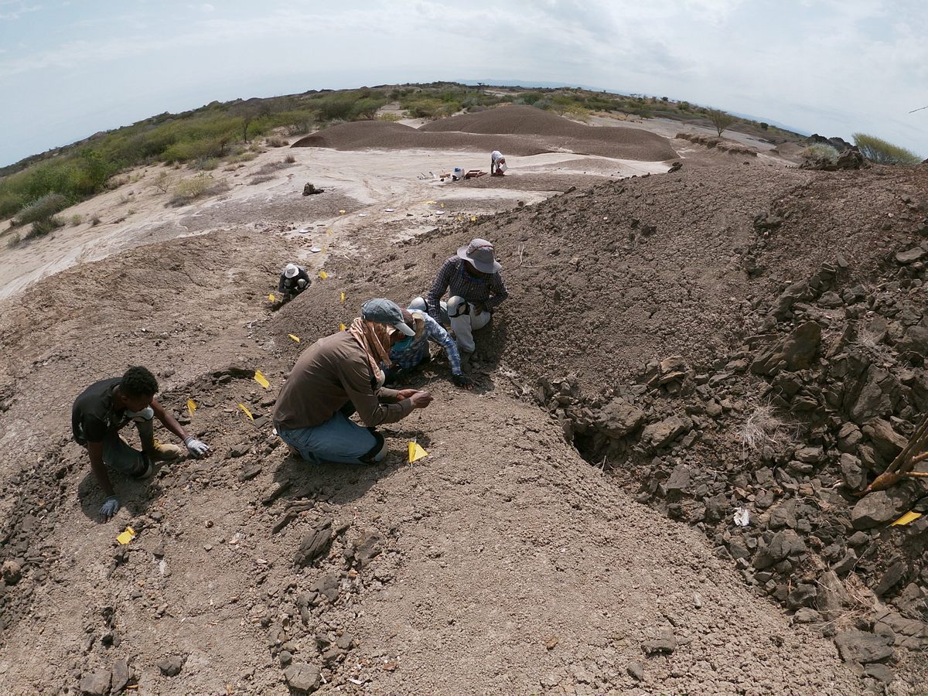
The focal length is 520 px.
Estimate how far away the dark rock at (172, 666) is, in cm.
283.2
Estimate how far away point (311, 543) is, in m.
3.162
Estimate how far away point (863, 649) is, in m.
2.535
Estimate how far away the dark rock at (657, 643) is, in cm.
256.6
